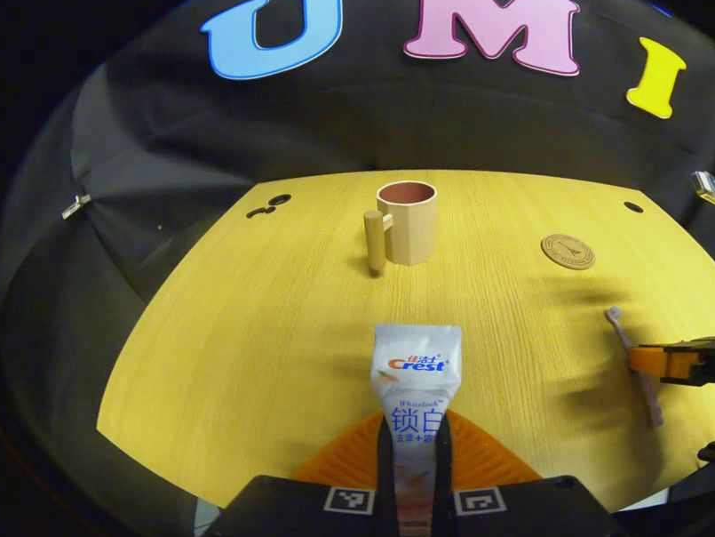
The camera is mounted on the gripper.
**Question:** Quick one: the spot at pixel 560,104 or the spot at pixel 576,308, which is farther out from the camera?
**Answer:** It's the spot at pixel 560,104.

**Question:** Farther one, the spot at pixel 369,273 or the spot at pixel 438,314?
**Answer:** The spot at pixel 369,273 is further away.

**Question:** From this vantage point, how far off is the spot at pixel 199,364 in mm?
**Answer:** Approximately 296 mm.

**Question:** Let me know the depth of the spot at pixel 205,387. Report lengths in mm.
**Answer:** Maybe 269 mm.

